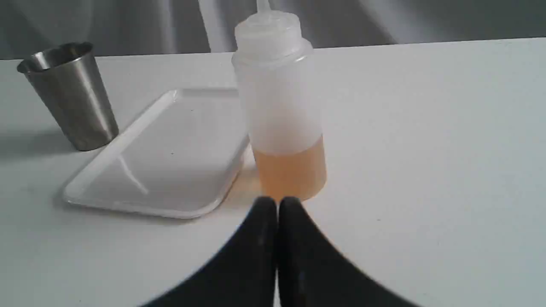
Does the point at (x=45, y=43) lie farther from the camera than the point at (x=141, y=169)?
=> Yes
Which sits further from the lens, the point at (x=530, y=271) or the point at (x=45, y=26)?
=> The point at (x=45, y=26) lies farther out.
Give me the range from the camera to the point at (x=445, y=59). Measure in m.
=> I'd say 0.583 m.
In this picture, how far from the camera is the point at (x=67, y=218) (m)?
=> Close to 0.397 m.
